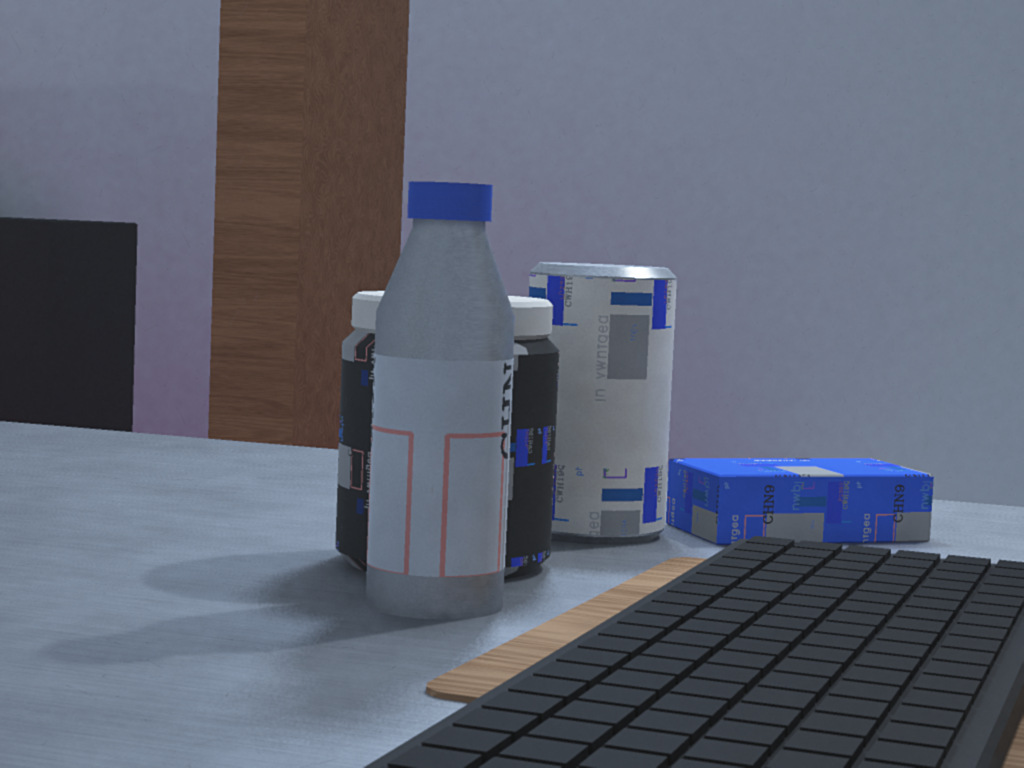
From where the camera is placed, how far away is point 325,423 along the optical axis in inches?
99.23

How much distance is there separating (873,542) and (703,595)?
260 mm

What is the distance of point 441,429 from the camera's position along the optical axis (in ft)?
2.122

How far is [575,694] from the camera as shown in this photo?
483 mm

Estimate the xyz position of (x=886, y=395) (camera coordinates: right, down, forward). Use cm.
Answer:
(110.7, 3.4, 552.5)

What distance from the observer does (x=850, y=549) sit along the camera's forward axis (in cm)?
72.2

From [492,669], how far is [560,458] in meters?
0.253

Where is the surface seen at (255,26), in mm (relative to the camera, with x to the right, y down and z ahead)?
(-329, -459, 2401)

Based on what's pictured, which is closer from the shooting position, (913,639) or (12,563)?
(913,639)

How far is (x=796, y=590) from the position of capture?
2.077ft

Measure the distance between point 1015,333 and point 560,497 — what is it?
5237 millimetres

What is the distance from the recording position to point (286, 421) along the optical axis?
2424 millimetres

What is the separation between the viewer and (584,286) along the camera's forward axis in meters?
0.810

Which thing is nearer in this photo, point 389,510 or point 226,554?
point 389,510

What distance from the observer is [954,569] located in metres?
0.687

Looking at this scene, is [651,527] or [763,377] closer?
[651,527]

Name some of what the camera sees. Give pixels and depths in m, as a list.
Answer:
- keyboard [768, 671]: 0.524 m
- can [610, 398]: 0.813 m

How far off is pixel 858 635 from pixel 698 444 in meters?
4.585
